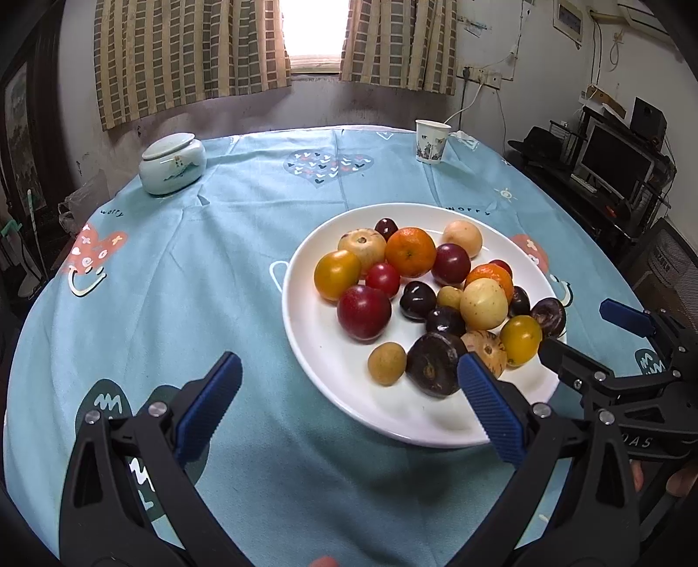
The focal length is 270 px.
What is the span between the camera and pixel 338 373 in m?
0.177

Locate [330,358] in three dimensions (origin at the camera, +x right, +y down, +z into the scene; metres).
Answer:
(-0.013, 0.059, 0.186)

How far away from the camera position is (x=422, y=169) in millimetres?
454

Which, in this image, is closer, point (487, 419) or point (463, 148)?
point (487, 419)

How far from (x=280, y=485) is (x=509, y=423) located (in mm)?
143

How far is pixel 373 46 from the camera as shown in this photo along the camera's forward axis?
2.299ft

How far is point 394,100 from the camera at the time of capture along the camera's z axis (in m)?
0.951

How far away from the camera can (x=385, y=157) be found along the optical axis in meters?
0.486

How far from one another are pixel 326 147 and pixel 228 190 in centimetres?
23.2

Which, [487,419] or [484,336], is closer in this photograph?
[487,419]

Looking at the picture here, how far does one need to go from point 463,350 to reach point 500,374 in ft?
0.141

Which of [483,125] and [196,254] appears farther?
[483,125]

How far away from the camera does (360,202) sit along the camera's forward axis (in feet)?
1.180

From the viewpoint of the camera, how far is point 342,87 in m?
0.889

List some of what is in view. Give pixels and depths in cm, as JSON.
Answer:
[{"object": "paper cup", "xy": [431, 141], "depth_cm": 45.6}, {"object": "lidded ceramic jar", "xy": [172, 164], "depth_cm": 34.9}]

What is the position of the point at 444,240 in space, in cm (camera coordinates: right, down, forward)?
(10.3, -4.0, 27.4)

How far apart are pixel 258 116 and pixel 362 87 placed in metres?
0.446

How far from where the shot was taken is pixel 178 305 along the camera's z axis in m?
0.222
